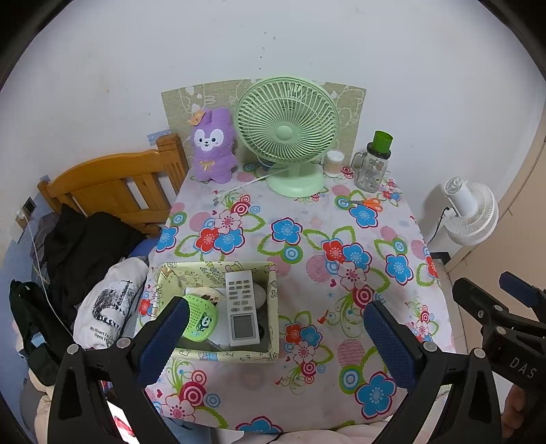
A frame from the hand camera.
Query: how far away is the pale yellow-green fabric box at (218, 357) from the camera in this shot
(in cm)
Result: 24.5 centimeters
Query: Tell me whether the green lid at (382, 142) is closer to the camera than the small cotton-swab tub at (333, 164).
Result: Yes
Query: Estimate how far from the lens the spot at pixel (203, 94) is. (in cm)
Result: 46.7 centimeters
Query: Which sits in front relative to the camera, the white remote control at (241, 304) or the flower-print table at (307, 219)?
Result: The white remote control
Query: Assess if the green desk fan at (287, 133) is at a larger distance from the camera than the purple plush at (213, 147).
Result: No
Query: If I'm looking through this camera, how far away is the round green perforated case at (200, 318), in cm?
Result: 30.5 centimeters
